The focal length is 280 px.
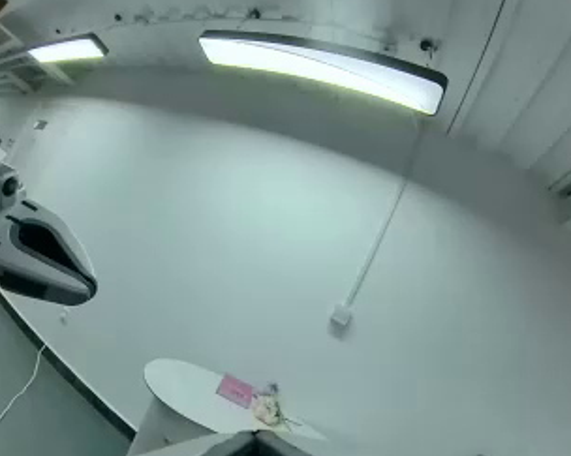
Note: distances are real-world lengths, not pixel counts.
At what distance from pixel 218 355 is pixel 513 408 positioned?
5.180 ft

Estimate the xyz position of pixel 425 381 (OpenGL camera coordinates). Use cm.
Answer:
(69.5, -71.2, -117.1)

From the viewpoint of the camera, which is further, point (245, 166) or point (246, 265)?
point (245, 166)

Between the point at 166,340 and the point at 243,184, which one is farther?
the point at 243,184

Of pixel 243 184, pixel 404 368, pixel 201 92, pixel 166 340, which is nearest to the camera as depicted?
pixel 404 368

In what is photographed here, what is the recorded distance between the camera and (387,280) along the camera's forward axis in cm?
138.0

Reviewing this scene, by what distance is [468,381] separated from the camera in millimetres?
1131

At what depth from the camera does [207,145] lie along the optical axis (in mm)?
1868

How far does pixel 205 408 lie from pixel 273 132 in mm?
1583

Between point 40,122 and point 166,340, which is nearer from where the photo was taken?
point 166,340

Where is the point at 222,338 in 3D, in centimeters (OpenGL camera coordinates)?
(-33.5, -58.2, -140.2)

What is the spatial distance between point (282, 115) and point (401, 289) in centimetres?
128.4

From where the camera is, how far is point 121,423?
4.265ft

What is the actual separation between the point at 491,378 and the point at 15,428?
2.399 meters

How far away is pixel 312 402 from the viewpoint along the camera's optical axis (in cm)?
122.0

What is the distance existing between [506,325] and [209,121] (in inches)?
85.32

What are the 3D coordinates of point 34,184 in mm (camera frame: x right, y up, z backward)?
(-2335, 527, -2181)

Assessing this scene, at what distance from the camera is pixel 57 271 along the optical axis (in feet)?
0.670

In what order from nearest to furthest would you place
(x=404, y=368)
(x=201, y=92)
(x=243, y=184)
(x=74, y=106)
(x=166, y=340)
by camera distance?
1. (x=404, y=368)
2. (x=166, y=340)
3. (x=243, y=184)
4. (x=201, y=92)
5. (x=74, y=106)

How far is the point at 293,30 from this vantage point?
1449 mm

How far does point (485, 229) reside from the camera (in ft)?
4.551

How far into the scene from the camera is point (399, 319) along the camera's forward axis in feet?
4.271

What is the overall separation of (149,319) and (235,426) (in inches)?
36.90
